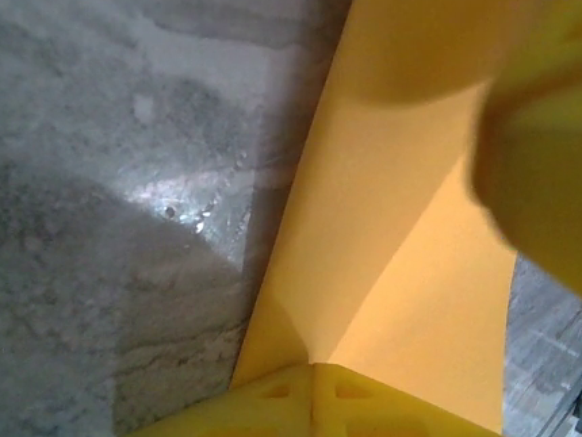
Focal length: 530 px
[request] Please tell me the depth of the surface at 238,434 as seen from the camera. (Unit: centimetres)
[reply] 7.1 cm
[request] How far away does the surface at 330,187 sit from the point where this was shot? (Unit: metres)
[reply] 0.076 m
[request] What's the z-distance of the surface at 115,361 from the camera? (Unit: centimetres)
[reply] 6.2 cm
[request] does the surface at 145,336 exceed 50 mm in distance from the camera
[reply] yes
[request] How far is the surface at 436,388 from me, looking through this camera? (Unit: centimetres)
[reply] 14.0 cm
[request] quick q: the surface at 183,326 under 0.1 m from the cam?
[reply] yes
